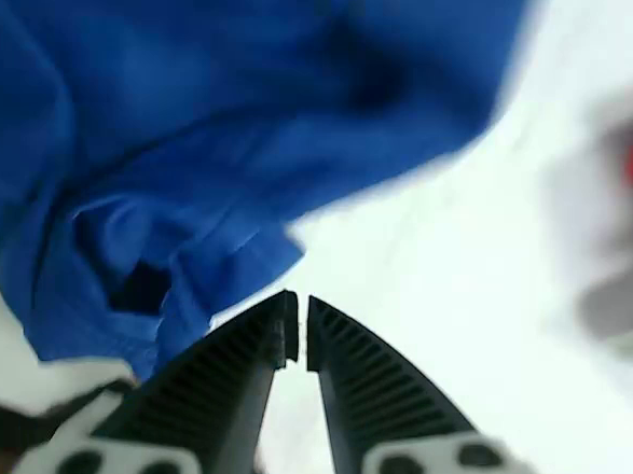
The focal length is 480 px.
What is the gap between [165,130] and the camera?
19.1 centimetres

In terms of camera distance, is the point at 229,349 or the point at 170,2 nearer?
the point at 229,349

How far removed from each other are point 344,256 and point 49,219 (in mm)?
124

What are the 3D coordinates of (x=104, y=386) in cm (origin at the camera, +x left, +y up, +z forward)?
(11.2, -7.9, 25.9)

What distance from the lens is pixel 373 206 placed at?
7.70 inches

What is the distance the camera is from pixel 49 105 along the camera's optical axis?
18.8 centimetres

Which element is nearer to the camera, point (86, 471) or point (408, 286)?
point (86, 471)

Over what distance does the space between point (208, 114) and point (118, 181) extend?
4.6 cm

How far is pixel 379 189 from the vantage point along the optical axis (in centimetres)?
19.2

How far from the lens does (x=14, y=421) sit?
279mm

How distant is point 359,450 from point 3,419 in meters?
0.279

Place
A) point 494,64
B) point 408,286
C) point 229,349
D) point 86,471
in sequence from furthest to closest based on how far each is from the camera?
point 408,286
point 494,64
point 229,349
point 86,471

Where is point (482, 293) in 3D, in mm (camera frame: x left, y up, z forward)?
(-72, -25, 210)

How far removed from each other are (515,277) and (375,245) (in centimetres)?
6.1

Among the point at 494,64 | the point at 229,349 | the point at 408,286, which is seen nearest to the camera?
the point at 229,349

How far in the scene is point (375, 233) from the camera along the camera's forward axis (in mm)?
201

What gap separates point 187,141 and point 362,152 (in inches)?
2.71

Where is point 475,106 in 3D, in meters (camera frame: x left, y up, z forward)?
(-0.057, 0.047, 0.173)

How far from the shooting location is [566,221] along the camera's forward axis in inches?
7.54

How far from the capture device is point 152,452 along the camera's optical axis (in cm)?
7.5

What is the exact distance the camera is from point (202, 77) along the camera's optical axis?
18.0cm

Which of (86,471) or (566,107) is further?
(566,107)

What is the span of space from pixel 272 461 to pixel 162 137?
191mm
